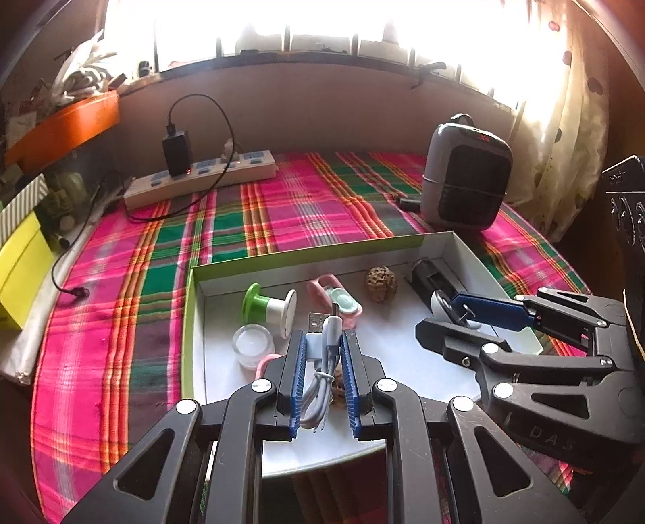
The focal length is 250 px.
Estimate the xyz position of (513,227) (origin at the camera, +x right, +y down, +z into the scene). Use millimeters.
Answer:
(326, -79, 326)

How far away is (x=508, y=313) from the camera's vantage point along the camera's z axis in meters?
0.12

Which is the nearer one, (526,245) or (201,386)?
(201,386)

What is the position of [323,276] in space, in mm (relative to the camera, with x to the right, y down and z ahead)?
(1, 2, 189)

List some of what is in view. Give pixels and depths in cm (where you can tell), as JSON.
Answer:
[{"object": "small white jar", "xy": [252, 346], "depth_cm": 14.7}, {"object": "white coiled cable", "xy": [322, 362]}, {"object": "green-and-white spool", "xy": [268, 308], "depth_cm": 15.9}, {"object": "shallow white tray", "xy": [403, 354], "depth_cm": 16.7}]

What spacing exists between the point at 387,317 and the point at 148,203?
0.37m

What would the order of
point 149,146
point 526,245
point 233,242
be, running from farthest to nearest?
point 149,146
point 526,245
point 233,242

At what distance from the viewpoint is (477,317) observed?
13.9 centimetres

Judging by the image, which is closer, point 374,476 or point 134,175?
point 374,476

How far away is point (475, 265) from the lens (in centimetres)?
19.8

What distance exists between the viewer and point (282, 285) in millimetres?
205

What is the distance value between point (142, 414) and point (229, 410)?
4.87 inches

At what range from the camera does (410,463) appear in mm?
45

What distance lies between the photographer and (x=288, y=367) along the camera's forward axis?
0.09 m

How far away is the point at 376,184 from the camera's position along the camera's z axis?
1.203ft

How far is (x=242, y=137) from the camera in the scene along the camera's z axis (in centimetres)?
43.4

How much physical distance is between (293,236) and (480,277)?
18.9 cm

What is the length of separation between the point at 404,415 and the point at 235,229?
25.0cm
